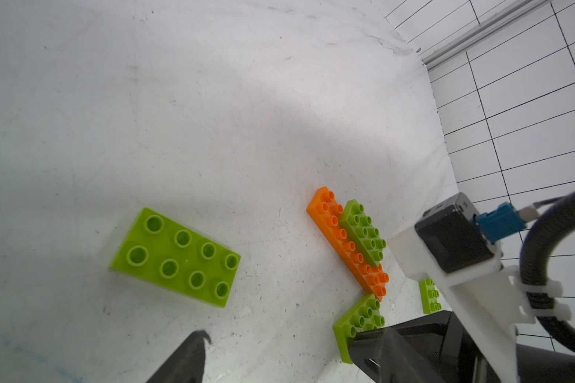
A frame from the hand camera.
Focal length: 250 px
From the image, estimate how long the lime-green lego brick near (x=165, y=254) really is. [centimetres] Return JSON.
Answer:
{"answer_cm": 6.3}
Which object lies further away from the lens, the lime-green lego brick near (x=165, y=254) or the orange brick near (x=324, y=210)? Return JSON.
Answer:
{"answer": "orange brick"}
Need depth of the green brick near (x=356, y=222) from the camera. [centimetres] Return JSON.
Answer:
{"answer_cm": 23.6}
